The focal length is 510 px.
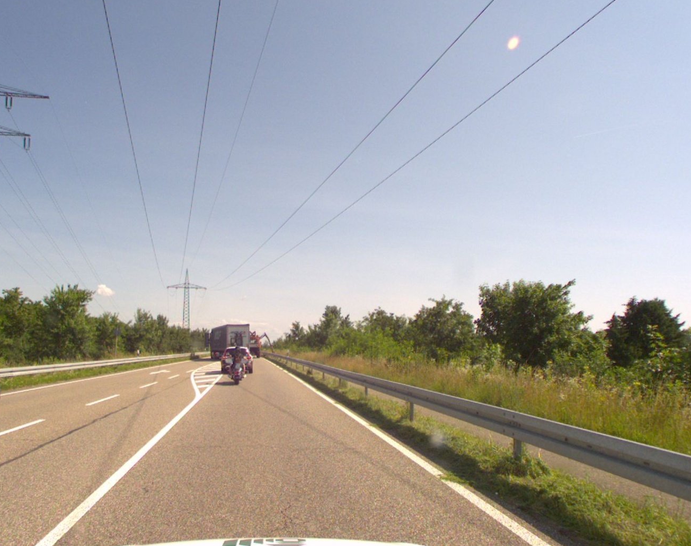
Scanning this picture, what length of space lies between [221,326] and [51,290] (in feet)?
85.8

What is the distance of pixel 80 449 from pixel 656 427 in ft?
29.6

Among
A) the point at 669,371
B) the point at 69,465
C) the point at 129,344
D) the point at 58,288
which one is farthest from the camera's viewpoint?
the point at 129,344

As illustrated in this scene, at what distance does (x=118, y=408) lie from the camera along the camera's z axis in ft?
38.1

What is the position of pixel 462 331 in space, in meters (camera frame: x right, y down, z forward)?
(8.66, 4.57, 41.65)

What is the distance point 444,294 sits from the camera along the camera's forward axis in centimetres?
4553

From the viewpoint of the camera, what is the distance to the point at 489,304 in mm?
33739

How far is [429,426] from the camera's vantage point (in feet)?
29.7

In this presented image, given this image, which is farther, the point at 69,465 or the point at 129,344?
the point at 129,344

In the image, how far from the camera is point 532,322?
29431 mm

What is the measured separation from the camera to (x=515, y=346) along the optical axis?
30294 mm

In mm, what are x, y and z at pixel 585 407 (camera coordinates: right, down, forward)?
(4703, 2717, 11074)

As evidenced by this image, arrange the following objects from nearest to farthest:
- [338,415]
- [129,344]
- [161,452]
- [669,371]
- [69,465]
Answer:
1. [69,465]
2. [161,452]
3. [338,415]
4. [669,371]
5. [129,344]

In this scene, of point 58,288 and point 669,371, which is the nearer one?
point 669,371

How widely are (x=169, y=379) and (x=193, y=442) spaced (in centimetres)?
1678

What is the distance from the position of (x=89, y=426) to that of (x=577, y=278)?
27.2 m

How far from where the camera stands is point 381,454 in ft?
23.1

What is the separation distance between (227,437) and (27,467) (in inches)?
126

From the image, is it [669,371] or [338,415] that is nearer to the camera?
[338,415]

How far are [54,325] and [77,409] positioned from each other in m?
26.6

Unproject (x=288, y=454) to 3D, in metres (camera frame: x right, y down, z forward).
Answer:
(-0.82, 2.50, 6.90)

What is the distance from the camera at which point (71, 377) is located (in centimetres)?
2218

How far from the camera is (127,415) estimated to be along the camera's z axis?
1052cm
